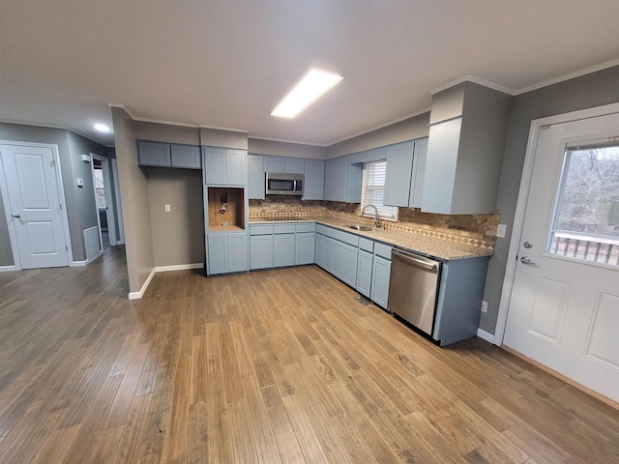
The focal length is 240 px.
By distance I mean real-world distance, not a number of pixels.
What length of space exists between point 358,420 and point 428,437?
1.46ft

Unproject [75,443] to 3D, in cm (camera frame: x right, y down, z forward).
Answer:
(-141, 128, 145)

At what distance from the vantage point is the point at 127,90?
8.28ft

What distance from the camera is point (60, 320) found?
275cm

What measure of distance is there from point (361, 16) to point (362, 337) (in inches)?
106

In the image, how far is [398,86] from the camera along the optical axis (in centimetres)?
229

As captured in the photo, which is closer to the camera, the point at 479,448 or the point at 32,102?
the point at 479,448

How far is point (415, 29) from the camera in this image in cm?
150

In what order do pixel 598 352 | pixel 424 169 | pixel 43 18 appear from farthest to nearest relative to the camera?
pixel 424 169
pixel 598 352
pixel 43 18

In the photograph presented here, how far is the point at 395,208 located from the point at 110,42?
362 cm

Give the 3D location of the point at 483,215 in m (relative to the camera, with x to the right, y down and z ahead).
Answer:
(1.91, -0.19, 2.63)

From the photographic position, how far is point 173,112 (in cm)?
324

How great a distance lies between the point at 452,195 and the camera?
2.28 m

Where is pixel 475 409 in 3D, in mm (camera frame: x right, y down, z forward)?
(1213, 1298, 1751)

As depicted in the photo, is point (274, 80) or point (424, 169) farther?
point (424, 169)

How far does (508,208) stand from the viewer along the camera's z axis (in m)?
2.40

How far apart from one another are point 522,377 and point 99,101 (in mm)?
5302

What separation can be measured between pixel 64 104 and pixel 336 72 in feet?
11.4

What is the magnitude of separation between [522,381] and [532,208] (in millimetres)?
1538

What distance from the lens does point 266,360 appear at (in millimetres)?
2205

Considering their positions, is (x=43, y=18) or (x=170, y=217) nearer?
(x=43, y=18)

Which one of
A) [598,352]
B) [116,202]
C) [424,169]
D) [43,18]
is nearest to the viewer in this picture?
[43,18]

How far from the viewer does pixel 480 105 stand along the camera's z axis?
2.21 metres
